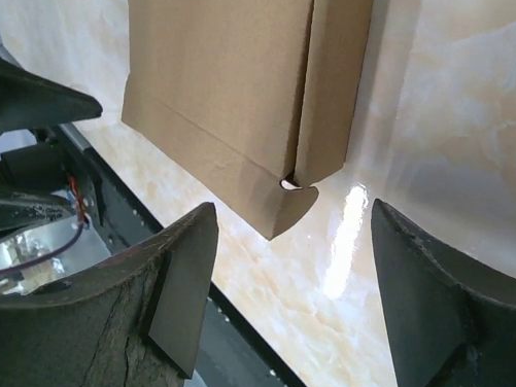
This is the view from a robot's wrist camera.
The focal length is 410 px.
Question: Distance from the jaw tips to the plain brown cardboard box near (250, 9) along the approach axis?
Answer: The plain brown cardboard box near (250, 9) is 4.8cm ahead.

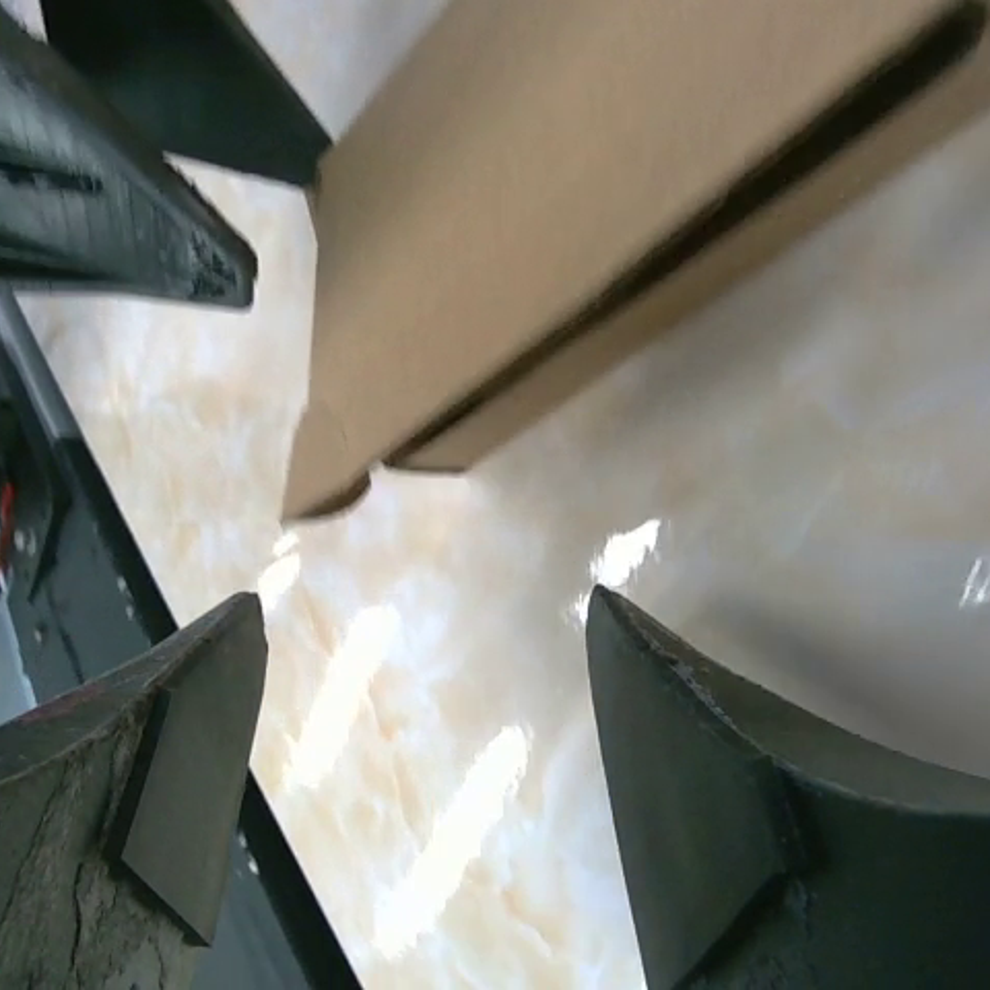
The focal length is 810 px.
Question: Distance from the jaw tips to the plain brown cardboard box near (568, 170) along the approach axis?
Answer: The plain brown cardboard box near (568, 170) is 3.7cm ahead.

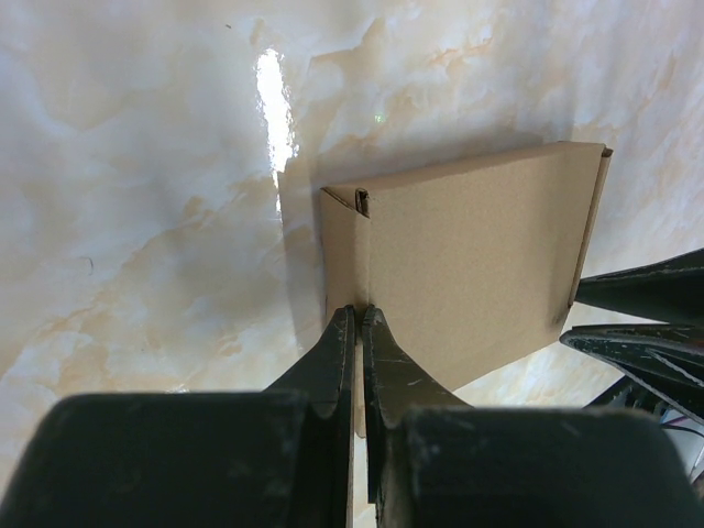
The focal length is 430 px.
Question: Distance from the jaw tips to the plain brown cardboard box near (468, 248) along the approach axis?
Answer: The plain brown cardboard box near (468, 248) is 2.7cm ahead.

